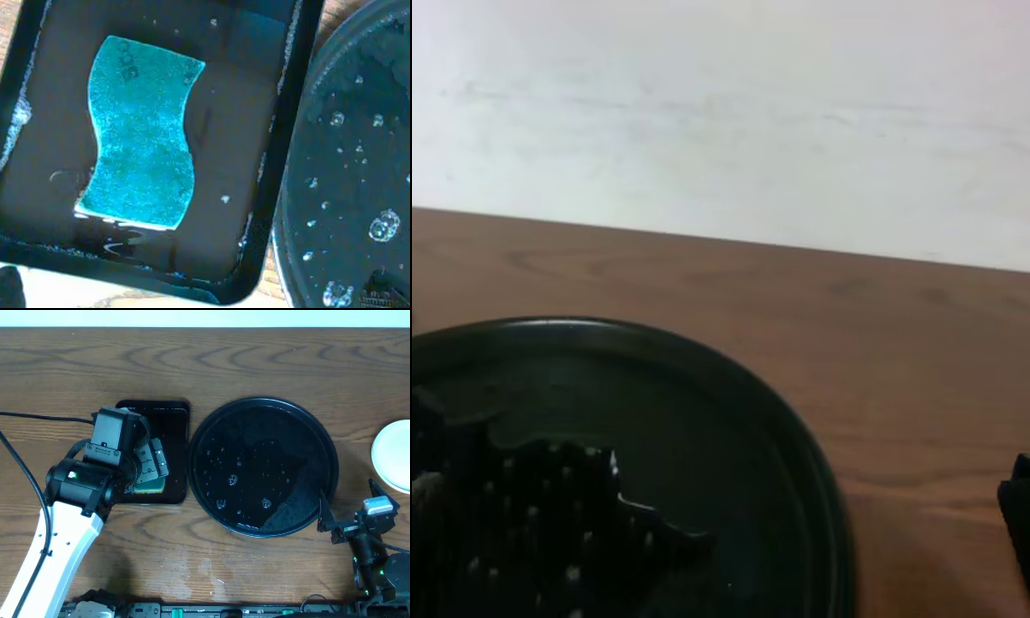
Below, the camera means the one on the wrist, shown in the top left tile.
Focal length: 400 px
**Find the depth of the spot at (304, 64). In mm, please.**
about 283 millimeters

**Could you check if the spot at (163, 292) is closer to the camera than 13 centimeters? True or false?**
false

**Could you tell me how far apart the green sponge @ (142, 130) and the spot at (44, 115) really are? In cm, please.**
about 6.8 centimeters

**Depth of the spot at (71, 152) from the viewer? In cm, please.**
about 26.9 centimeters

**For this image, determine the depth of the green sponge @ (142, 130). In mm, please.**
about 271 millimeters

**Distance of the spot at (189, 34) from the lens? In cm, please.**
about 28.7 centimeters

